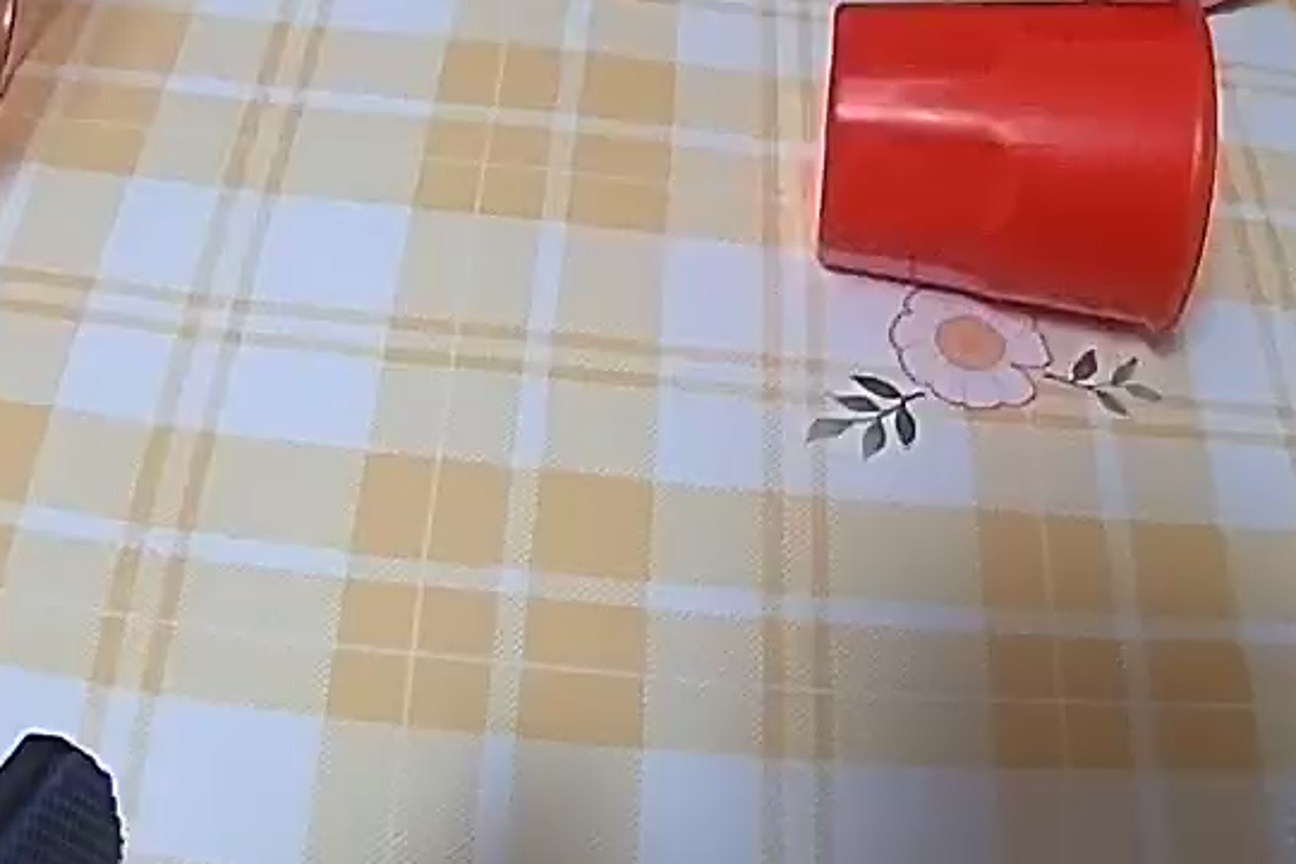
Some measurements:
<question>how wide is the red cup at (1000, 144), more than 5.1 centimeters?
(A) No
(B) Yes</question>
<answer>(B)</answer>
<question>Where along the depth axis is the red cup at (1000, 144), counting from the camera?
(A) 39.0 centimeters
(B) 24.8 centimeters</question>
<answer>(B)</answer>
